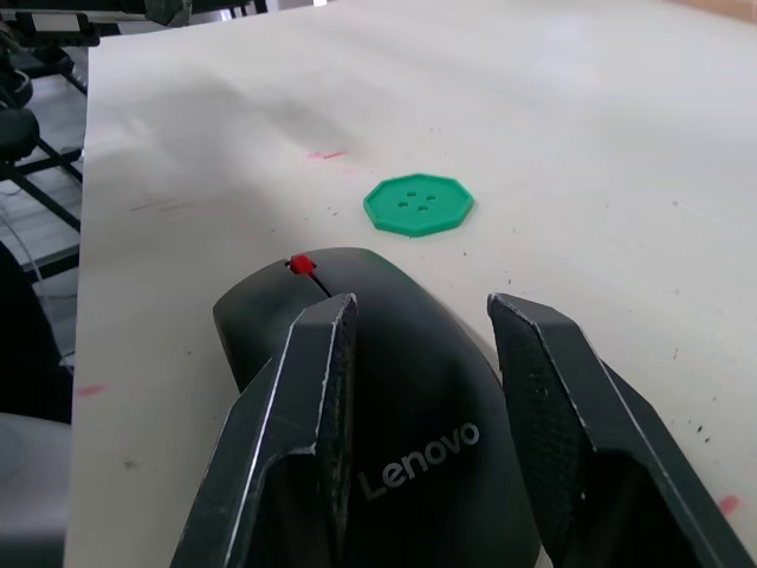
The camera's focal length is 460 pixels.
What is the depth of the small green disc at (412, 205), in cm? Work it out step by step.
Real span: about 4.4 cm
Opposite edges: (364, 205), (472, 205)
Span in pixels = 472 - 364 = 108 px
Distance from the camera = focal length * real span / span in pixels = 460 * 4.4 / 108 = 18.7 cm
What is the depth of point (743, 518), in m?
0.091
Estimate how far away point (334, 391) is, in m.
0.066
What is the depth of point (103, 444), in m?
0.122
